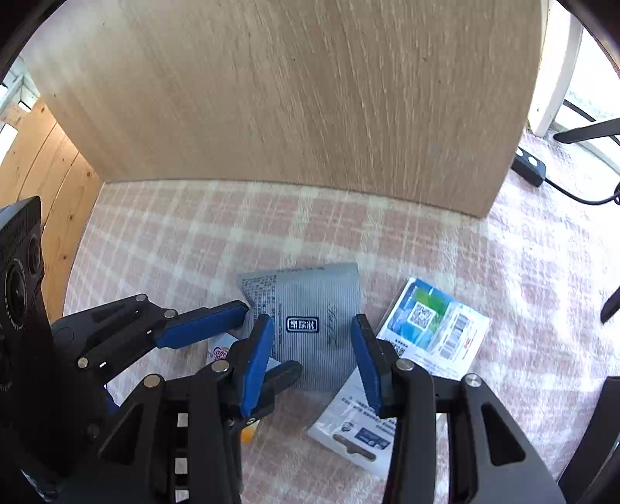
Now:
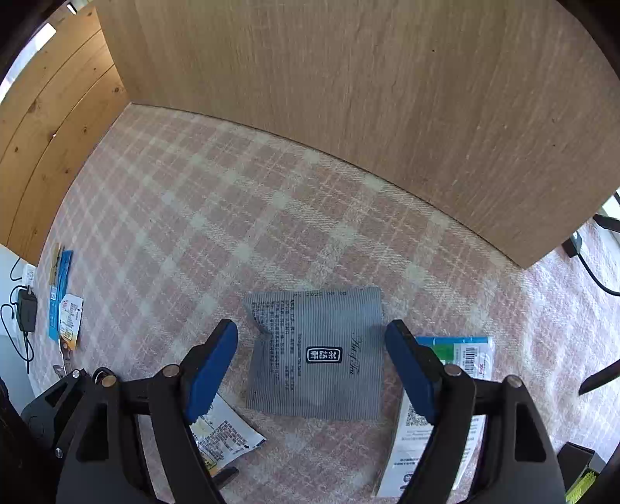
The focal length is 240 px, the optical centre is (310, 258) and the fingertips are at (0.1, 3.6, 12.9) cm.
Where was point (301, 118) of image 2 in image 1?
[233, 158]
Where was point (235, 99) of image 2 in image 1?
[181, 160]
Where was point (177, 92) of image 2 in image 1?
[138, 165]
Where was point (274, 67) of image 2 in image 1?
[195, 125]
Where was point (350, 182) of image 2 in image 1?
[289, 200]
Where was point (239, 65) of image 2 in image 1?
[172, 131]
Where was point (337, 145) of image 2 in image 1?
[268, 170]
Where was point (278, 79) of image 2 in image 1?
[203, 133]
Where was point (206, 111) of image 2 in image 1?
[164, 176]
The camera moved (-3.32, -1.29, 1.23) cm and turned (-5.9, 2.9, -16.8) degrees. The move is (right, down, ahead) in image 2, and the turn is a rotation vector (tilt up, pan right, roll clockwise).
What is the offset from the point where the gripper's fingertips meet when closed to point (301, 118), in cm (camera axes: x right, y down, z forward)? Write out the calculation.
Match in image 1: (233, 158)
Lens distortion: too large to triangulate
Depth by eye ≈ 13.6 cm
Right of the camera ≈ -0.6 cm
Down from the camera ≈ -9.1 cm
From the fingertips = (right, down, depth) - fingertips = (-0.6, -9.1, 13.6) - (0.1, 3.6, 12.9) = (-0.7, -12.7, 0.7) cm
Between the fingers? no
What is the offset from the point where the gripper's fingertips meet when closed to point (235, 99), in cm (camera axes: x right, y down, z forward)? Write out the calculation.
Match in image 1: (181, 160)
Lens distortion: too large to triangulate
Depth by eye ≈ 15.2 cm
Right of the camera ≈ -5.9 cm
Down from the camera ≈ -12.5 cm
From the fingertips = (right, down, depth) - fingertips = (-5.9, -12.5, 15.2) - (0.1, 3.6, 12.9) = (-6.0, -16.1, 2.3) cm
Between the fingers? no
